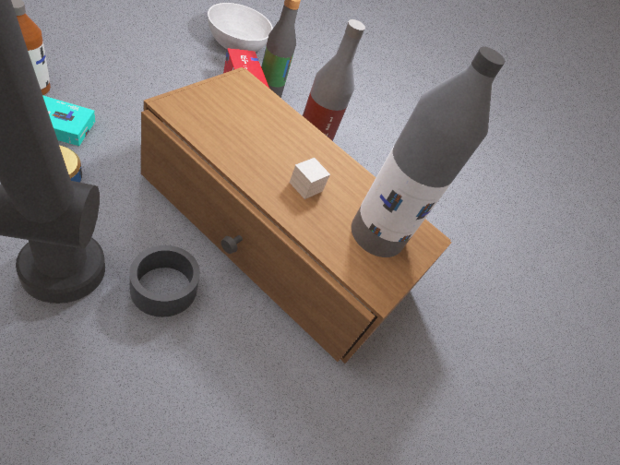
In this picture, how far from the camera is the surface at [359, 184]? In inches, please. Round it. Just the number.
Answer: 30
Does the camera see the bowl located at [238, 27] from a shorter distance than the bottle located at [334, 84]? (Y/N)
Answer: N.
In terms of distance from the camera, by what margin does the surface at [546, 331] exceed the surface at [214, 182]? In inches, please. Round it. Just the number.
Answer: 8
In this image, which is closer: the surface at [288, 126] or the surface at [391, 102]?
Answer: surface at [288, 126]
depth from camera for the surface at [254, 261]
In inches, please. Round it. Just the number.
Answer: 29
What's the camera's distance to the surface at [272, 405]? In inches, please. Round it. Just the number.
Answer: 26
